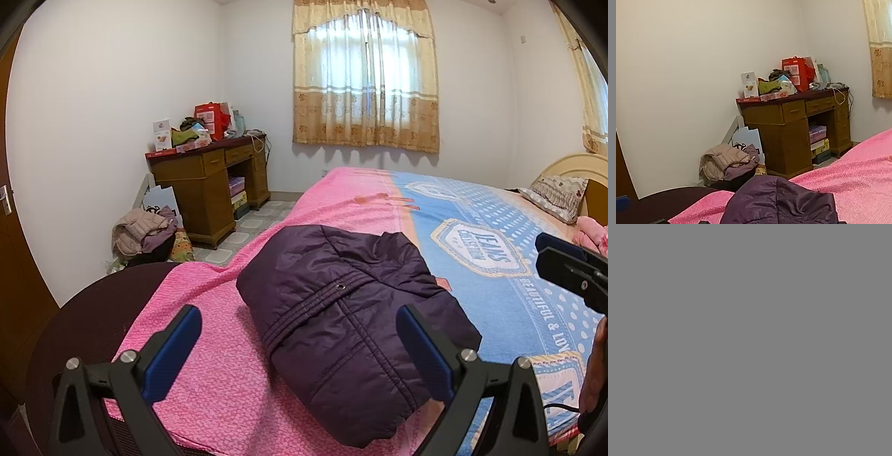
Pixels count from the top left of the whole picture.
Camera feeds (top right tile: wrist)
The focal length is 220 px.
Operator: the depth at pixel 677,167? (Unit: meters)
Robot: 1.775m
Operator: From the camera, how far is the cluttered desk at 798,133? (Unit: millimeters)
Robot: 1818mm
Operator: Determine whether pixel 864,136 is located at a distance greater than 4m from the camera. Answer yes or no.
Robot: no
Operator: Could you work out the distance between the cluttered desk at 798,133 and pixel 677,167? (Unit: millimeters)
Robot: 1067mm
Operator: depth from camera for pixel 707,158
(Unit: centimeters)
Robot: 182.2cm
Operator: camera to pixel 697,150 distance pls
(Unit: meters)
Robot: 1.873m
